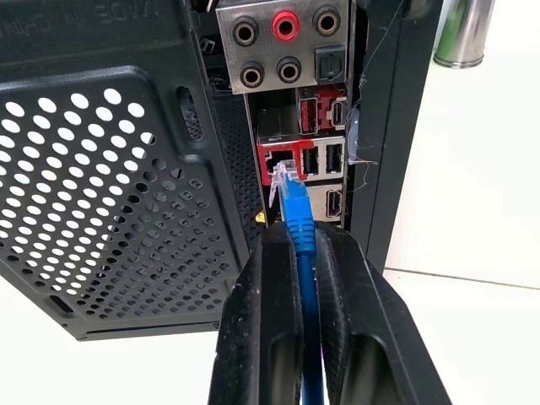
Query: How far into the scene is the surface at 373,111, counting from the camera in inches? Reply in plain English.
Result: Somewhere near 4.3 inches.
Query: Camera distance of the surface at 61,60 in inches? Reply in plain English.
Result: About 3.7 inches from the camera.
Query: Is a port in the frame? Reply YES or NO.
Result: YES
